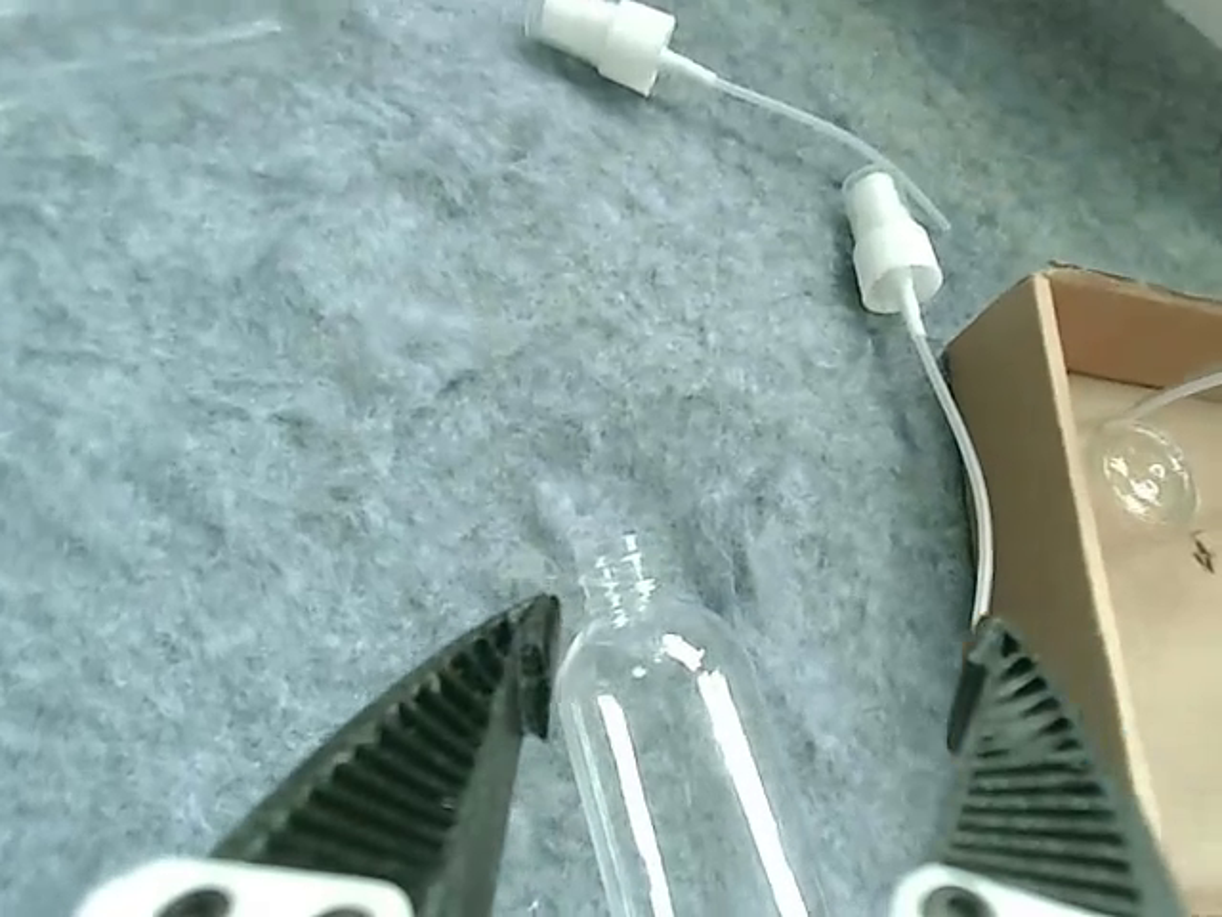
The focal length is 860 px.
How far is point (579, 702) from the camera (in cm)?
19.5
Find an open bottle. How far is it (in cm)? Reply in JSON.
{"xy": [669, 767], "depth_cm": 19.5}
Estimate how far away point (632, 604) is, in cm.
20.6
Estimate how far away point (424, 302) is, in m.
0.220
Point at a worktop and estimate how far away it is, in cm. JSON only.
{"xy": [289, 383], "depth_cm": 20.3}
